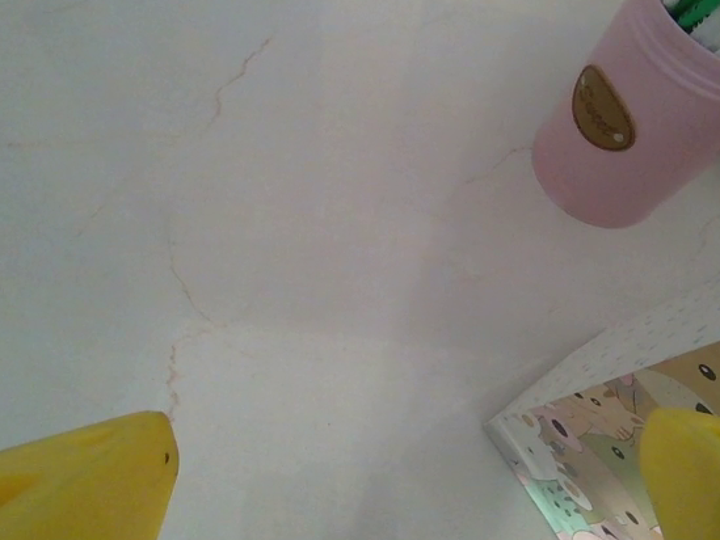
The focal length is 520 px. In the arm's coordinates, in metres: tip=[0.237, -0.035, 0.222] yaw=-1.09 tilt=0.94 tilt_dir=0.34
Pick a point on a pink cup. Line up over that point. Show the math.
Pink cup: pixel (656, 106)
Spot straight below the gripper: (338, 484)
Gap right in the picture ~ 0.153 m
Gap up in the picture ~ 0.177 m
Picture right, in the arm's axes = (cos(yaw), sin(yaw)) = (cos(-1.09), sin(-1.09)) = (0.462, -0.887)
Picture up, in the arm's axes = (-sin(yaw), cos(yaw)) = (0.887, 0.462)
Move = gap right * picture right + gap up * picture up = 0.153 * (0.462, -0.887) + 0.177 * (0.887, 0.462) = (0.228, -0.054) m
Goal = tip + move = (0.237, -0.035) + (0.228, -0.054) = (0.465, -0.089) m
Distance to move = sqrt(0.228**2 + (-0.054)**2) = 0.234 m
Lined up before moving (within 0.02 m)? 0.234 >= 0.02, so no
